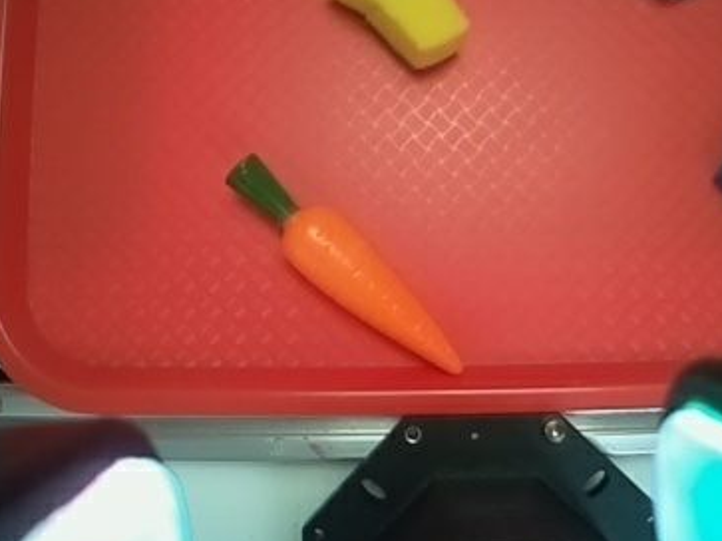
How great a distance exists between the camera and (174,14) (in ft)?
0.949

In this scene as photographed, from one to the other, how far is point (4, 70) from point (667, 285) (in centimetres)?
30.2

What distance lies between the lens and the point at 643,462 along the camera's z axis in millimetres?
275

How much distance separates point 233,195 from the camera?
0.287 m

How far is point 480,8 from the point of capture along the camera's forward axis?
280 millimetres

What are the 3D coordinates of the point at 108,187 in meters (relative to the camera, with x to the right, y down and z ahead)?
(-0.110, -0.036, 0.291)

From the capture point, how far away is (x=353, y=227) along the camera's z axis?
27.5 centimetres

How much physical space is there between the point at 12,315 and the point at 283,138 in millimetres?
137

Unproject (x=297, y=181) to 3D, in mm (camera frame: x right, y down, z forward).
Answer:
(-28, -38, 285)

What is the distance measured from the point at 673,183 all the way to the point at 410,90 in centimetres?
12.3

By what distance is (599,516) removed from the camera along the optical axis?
0.262 metres

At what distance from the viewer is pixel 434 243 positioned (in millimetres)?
281

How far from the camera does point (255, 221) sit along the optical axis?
28.7cm

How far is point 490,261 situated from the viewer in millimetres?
279

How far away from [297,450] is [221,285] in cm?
7.7

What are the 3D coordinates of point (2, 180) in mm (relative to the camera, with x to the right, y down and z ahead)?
(-153, -38, 285)

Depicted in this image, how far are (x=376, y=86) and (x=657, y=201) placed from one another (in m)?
0.133

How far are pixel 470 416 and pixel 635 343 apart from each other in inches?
3.09
